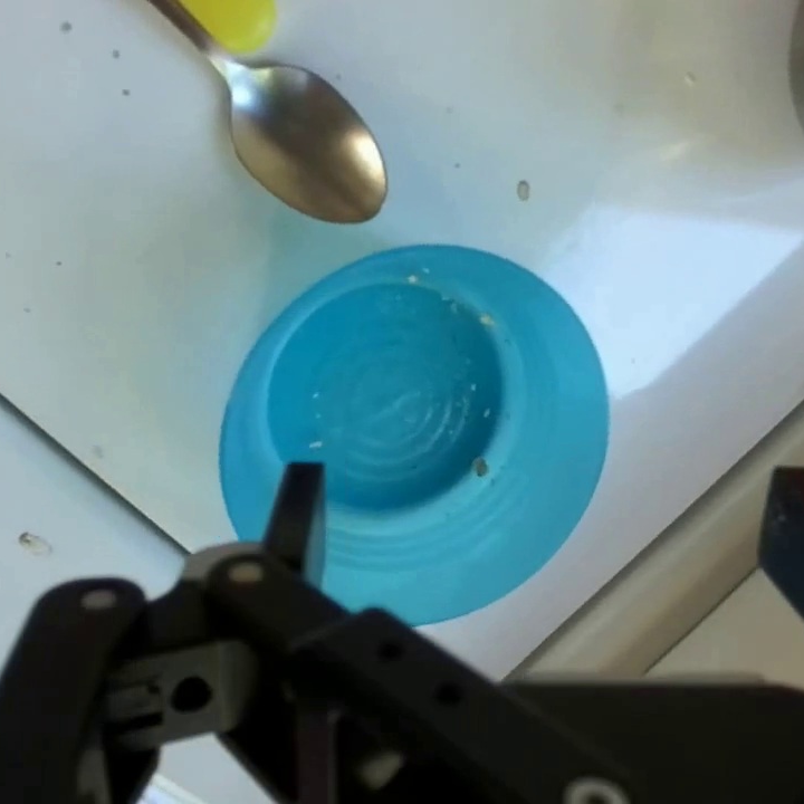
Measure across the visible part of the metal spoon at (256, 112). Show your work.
Real span ≈ 2.8 cm
Edge pixels: (232, 137), (300, 69)
Span in the image = sqrt((300 - 232)^2 + (137 - 69)^2) = 96 px
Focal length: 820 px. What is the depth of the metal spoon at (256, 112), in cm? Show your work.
Distance from the camera = focal length * real span / span in the image = 820 * 2.8 / 96 = 23.9 cm
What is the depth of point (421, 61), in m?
0.252
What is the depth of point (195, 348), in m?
0.261
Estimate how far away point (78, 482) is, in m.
0.265
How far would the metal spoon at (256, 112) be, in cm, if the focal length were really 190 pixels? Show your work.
Distance from the camera = focal length * real span / span in the image = 190 * 2.8 / 96 = 5.5 cm
